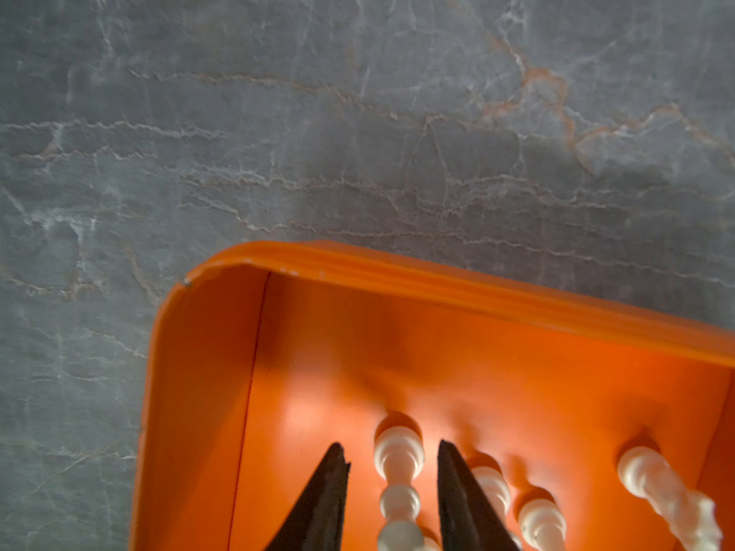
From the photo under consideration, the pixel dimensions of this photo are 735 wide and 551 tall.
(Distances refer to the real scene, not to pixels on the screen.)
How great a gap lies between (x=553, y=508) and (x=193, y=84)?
0.202 metres

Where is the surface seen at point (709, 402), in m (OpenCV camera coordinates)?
(0.134, 0.046, 0.108)

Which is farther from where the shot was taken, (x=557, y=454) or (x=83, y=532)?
(x=83, y=532)

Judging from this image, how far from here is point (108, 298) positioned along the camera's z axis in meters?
0.130

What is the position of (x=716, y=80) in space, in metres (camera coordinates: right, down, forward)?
(0.123, -0.064, 0.099)

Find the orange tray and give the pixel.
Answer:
[480,291]

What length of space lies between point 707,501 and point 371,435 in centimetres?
11.1

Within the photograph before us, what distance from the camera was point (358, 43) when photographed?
0.360ft

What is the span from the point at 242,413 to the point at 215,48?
0.125m

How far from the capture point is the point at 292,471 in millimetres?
127

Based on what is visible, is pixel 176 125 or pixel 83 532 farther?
pixel 83 532

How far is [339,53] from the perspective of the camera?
0.111m

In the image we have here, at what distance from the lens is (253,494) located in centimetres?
13.0

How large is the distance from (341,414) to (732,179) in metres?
0.168

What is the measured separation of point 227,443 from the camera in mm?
111

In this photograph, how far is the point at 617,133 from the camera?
0.343 feet

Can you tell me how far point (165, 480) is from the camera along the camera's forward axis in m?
0.074
